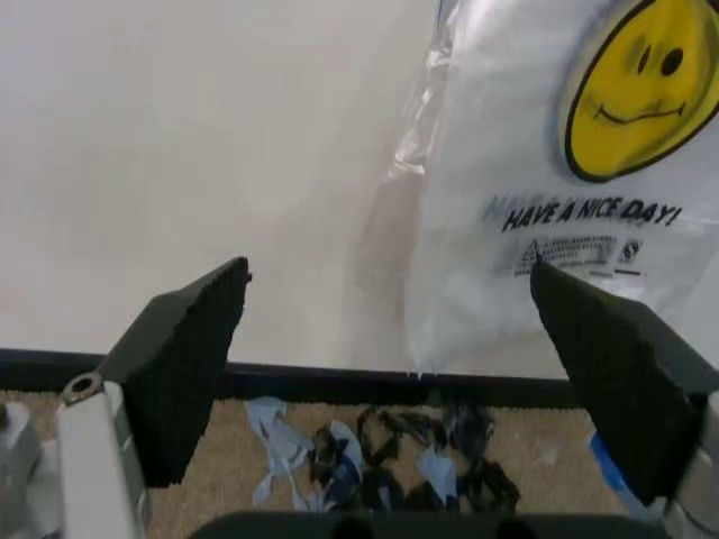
point (242, 143) depth (from camera): 30.1cm
camera range to point (399, 449): 48.2cm
depth of point (35, 144): 28.1cm
camera range to point (329, 265): 38.1cm
front-most of point (666, 455), point (340, 482): point (666, 455)
estimated 3D distance, point (35, 144) to point (242, 143): 15.7cm
3D distance between point (666, 455) and point (399, 449): 43.4cm
